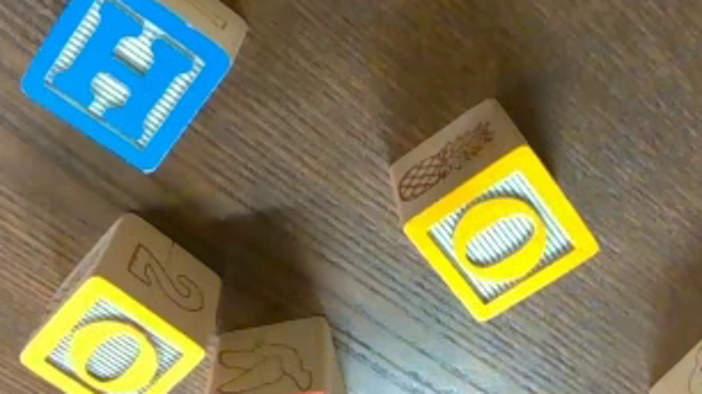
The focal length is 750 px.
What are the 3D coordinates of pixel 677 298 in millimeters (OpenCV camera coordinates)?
(84, 26, 197)

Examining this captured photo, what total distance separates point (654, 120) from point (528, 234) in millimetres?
49

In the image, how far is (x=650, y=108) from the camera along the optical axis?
17.4cm

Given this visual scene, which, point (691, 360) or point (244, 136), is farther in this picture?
point (691, 360)

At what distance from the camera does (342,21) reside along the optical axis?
16.3 cm

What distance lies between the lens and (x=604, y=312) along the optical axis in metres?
0.198

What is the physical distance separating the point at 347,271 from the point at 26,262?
81 millimetres

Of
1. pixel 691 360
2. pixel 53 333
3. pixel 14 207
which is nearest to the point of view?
pixel 53 333

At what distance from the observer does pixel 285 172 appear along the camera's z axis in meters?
0.178

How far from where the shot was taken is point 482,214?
15.1 centimetres

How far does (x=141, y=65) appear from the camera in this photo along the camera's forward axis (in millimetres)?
135

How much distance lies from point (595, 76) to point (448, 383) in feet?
0.299

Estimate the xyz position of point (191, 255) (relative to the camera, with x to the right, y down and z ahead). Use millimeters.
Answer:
(-40, 15, 187)

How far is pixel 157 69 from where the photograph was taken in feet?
0.445

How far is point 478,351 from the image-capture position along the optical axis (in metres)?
0.202

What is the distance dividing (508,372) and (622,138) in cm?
7.1

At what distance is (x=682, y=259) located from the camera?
192 millimetres

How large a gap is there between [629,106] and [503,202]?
4.7 cm

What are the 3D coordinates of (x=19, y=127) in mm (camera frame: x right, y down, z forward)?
(-78, -16, 171)

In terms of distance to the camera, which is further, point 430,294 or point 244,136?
point 430,294

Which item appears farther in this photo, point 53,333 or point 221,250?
point 221,250

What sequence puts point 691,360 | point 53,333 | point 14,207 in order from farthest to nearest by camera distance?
point 691,360
point 14,207
point 53,333

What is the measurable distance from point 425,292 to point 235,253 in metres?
0.050
